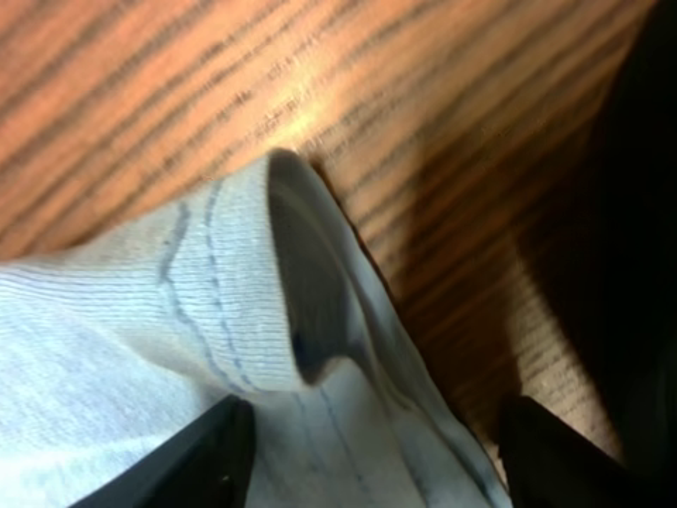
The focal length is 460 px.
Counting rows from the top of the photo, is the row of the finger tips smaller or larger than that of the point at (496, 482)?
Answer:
smaller
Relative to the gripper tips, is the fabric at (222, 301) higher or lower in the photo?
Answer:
higher
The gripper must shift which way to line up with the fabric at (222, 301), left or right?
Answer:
left
